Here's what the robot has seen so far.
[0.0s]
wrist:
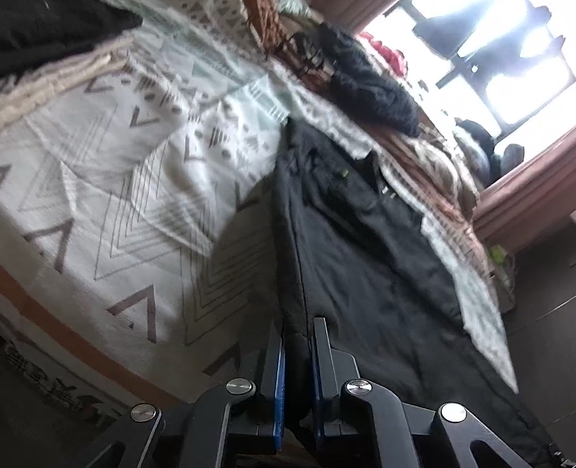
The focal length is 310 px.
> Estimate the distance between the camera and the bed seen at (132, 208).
Somewhere near 9.4 inches.
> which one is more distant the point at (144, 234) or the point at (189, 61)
My answer is the point at (189, 61).
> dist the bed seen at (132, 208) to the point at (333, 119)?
Best guess: 26.4 inches.
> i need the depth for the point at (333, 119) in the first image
Estimated at 31.1 inches.
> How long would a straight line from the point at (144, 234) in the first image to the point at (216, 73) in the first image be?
16.4 inches or so.
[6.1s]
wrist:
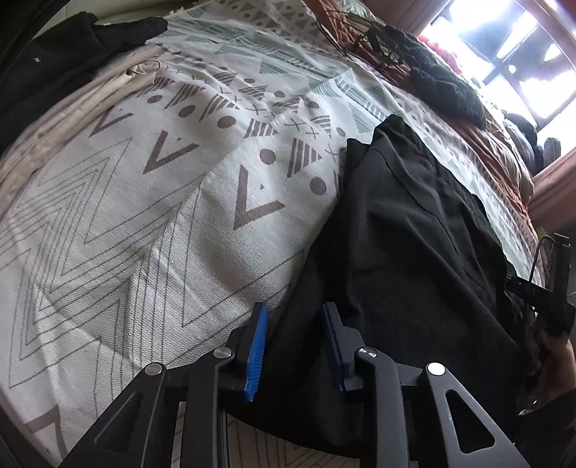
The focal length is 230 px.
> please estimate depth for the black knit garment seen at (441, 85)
Estimated at 19.8 inches.
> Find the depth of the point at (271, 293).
4.9 inches, roughly.
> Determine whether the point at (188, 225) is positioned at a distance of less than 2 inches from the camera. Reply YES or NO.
NO
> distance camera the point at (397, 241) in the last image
Around 6.0 inches.
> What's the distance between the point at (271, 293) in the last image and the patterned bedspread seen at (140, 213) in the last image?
Looks like 3.6 inches.
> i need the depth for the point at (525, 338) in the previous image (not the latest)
Around 58.2 inches.
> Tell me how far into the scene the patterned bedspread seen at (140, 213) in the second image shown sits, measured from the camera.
4.6 inches from the camera.
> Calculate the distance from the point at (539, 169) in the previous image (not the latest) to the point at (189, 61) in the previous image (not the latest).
77.7 inches
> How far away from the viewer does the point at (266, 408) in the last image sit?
3.5 inches.
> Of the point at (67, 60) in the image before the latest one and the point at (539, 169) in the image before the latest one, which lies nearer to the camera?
The point at (67, 60) in the image before the latest one is closer to the camera.
